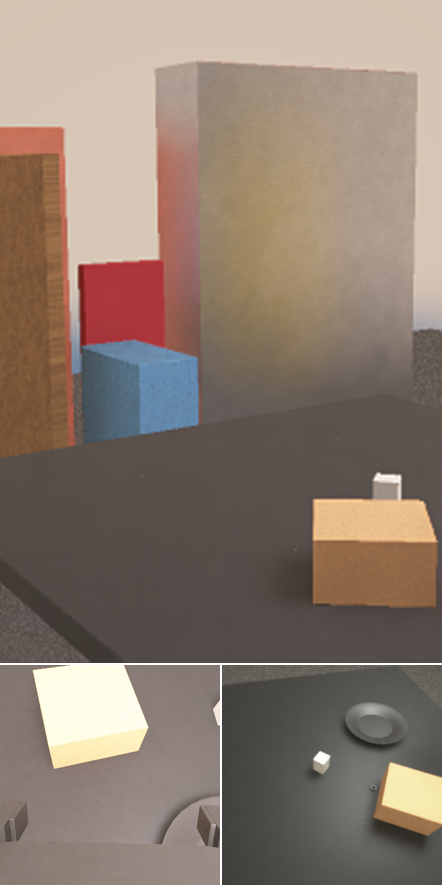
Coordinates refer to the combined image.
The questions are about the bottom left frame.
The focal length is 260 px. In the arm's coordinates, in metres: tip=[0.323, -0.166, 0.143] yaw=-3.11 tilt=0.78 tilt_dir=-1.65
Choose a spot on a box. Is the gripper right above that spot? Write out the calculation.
Box: pixel (89, 712)
Going straight down, the gripper lands at: (94, 855)
Offset right in the image ≈ -0.019 m
Offset up in the image ≈ 0.162 m
Image right, in the arm's axes = (cos(yaw), sin(yaw)) = (cos(-3.11), sin(-3.11)) = (-1.000, -0.032)
Image up, in the arm's axes = (-sin(yaw), cos(yaw)) = (0.032, -1.000)
Move = offset right × image right + offset up × image up = -0.019 × (-1.000, -0.032) + 0.162 × (0.032, -1.000) = (0.024, -0.161) m
New position = tip + move = (0.323, -0.166) + (0.024, -0.161) = (0.347, -0.327) m
Length of the move = √(0.024² + (-0.161)²) = 0.163 m
Lined up (within 0.02 m)? 0.163 ≥ 0.02, so no
